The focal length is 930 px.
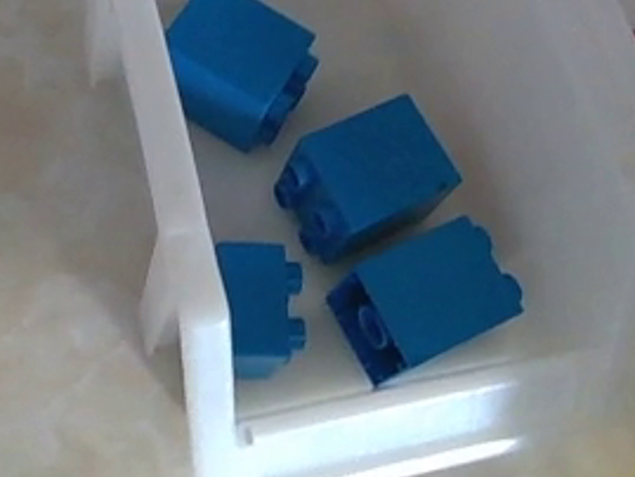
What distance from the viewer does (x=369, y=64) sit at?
323mm

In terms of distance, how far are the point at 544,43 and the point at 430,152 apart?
4.4 cm

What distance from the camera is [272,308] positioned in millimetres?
252

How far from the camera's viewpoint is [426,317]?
261mm

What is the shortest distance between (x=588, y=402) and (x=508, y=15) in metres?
0.108

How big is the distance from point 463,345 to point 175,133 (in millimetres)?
119

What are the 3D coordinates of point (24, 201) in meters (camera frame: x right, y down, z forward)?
(-0.090, -0.011, 0.278)

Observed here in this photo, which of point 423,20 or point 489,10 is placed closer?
point 489,10

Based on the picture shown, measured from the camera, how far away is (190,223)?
0.674ft

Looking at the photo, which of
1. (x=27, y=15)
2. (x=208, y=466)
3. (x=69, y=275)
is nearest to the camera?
(x=208, y=466)

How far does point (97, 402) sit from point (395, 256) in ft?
0.309

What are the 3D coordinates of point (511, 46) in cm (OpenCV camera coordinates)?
(5.3, -5.4, 27.0)

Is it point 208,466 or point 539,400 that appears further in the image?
point 539,400

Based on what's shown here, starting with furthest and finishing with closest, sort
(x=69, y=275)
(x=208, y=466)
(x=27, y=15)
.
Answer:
(x=27, y=15), (x=69, y=275), (x=208, y=466)

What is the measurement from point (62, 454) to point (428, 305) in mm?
110

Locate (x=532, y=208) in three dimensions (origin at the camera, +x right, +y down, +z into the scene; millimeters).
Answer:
(60, -9, 275)

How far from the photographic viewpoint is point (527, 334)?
0.288 metres

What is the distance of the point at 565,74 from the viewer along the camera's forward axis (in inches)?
9.82

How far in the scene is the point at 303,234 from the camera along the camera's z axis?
11.34 inches

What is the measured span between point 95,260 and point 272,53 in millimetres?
82

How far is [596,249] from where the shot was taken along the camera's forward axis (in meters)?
0.251

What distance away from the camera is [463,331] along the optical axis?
263 millimetres

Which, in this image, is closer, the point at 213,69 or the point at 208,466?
the point at 208,466
